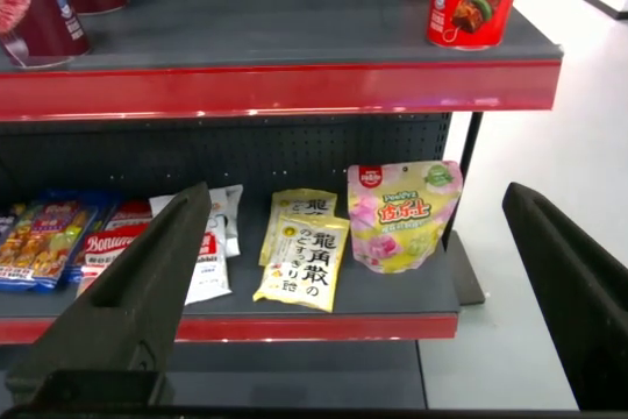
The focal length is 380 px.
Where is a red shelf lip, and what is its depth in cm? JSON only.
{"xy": [398, 87], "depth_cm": 31.8}
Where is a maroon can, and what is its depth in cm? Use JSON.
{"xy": [36, 25], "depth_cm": 29.8}
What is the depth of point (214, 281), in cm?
63.6
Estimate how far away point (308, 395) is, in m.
0.91
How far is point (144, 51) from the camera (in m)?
0.34
